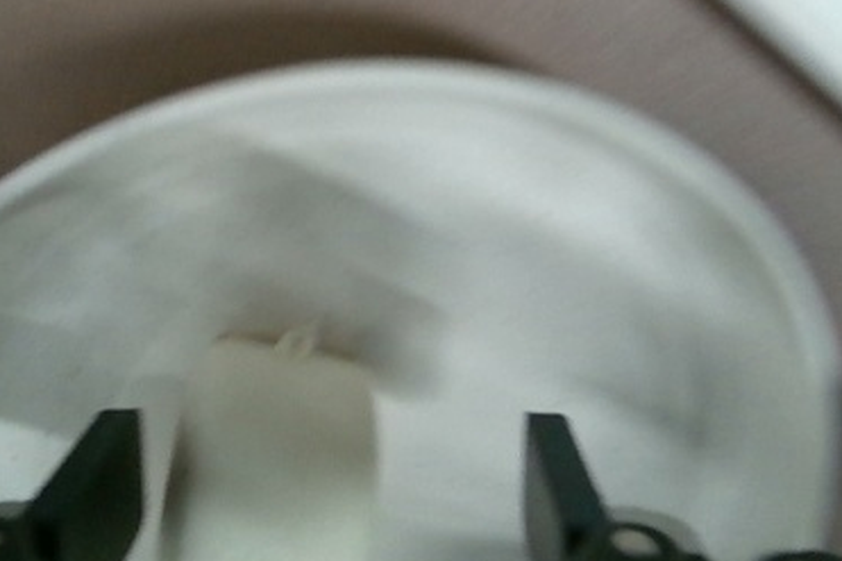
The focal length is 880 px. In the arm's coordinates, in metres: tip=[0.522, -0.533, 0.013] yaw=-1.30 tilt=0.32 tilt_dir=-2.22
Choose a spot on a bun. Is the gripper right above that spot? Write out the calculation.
Bun: pixel (266, 505)
Where the gripper would land: (330, 483)
Offset right in the image ≈ -0.012 m
Offset up in the image ≈ 0.015 m, after correcting for the viewing angle (in raw pixels, the point is below the landing spot)
Image right, in the arm's axes = (cos(yaw), sin(yaw)) = (cos(-1.30), sin(-1.30)) = (0.267, -0.964)
Image up, in the arm's axes = (-sin(yaw), cos(yaw)) = (0.964, 0.267)
Move = offset right · image right + offset up · image up = -0.012 · (0.267, -0.964) + 0.015 · (0.964, 0.267) = (0.011, 0.016) m
Goal = tip + move = (0.522, -0.533) + (0.011, 0.016) = (0.533, -0.517) m
Distance to move = √(0.011² + 0.016²) = 0.019 m
Lined up (within 0.02 m)? 0.019 < 0.02, so yes
